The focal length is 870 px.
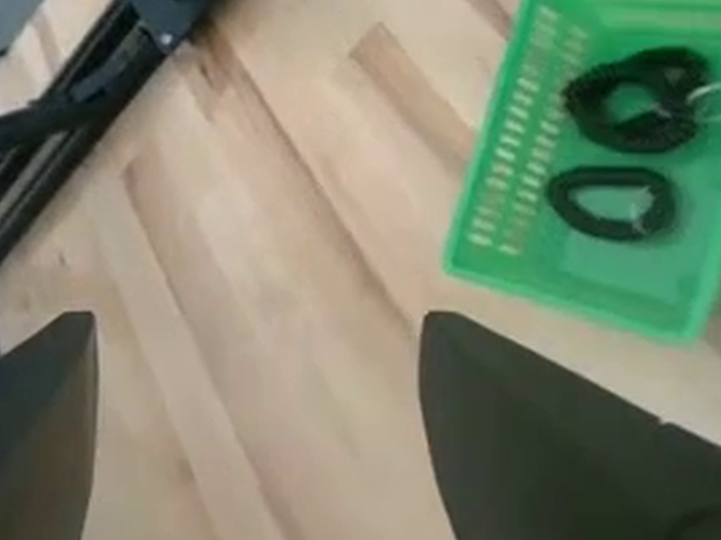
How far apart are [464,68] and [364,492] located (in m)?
0.243

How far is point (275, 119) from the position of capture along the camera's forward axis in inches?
22.69

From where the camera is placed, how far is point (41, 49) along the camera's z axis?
2.448 feet

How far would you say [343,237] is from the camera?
532 mm

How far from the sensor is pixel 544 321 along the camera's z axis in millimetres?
456

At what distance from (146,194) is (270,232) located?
0.129 m

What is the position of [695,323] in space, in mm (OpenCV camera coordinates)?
(126, 19, 369)

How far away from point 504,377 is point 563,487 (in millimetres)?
13

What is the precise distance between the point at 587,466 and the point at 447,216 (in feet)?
1.381

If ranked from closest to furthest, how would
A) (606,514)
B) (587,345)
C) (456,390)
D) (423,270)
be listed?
1. (606,514)
2. (456,390)
3. (587,345)
4. (423,270)

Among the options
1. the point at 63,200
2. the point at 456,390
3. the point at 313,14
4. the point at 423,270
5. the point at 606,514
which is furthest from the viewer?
the point at 63,200

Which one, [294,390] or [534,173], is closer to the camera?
[534,173]

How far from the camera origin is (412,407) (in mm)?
490

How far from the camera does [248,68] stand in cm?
59.6

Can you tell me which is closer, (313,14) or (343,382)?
(343,382)

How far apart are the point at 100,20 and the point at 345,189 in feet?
0.951

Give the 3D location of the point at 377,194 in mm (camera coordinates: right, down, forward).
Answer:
(8, -45, 522)

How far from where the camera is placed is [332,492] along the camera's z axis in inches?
20.10

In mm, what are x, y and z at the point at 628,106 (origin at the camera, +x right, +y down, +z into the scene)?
(124, -79, 439)

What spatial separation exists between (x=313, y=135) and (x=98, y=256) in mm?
218

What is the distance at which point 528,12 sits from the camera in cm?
42.0

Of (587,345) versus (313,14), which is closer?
(587,345)

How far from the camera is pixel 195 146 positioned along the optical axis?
61.7 centimetres
